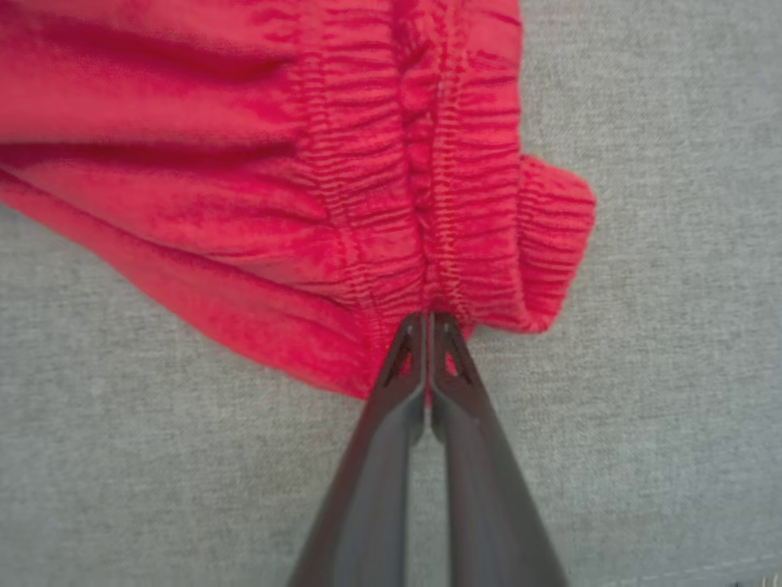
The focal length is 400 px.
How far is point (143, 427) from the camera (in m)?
0.100
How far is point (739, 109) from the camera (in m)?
0.115
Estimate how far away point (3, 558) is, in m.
0.101
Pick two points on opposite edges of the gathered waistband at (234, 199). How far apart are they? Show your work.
Physical size ≈ 14.5 cm
Edges: (0, 199), (594, 199)
Apparent size = 594 − 0 = 594 px
